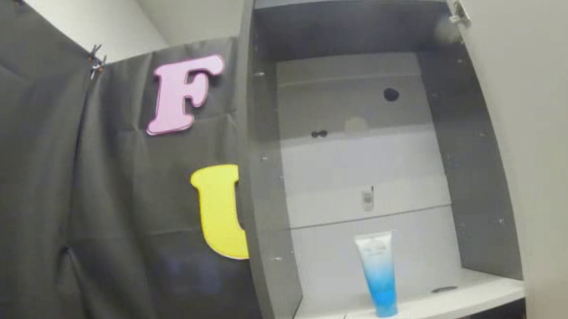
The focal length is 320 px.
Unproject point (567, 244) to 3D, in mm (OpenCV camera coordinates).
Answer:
(327, 115, 241)

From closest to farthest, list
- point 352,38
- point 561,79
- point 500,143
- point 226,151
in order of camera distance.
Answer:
point 561,79 → point 500,143 → point 352,38 → point 226,151

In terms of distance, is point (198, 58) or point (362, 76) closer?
point (362, 76)

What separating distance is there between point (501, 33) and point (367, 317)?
1.783 ft

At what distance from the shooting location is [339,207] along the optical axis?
0.72m

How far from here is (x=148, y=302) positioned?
90.5cm

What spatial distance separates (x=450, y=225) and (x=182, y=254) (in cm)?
81.9

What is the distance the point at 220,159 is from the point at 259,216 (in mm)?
660

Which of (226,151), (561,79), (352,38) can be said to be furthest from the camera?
(226,151)

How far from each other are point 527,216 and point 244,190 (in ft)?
1.31

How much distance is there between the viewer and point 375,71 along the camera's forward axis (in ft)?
2.65

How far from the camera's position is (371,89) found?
79.5cm

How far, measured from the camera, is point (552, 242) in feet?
0.88

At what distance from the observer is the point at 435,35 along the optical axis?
2.061ft

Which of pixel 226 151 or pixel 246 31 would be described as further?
pixel 226 151

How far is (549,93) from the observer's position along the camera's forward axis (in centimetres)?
26.5

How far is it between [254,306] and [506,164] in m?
0.84

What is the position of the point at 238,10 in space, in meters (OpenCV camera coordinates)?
(-0.527, -1.559, 2.608)

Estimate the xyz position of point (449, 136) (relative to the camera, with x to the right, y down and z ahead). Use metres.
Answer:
(0.373, -0.065, 0.636)

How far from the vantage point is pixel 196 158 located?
1.07m

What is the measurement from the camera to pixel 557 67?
0.24 metres

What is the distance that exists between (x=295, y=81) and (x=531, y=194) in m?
0.66

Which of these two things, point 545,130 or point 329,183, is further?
point 329,183
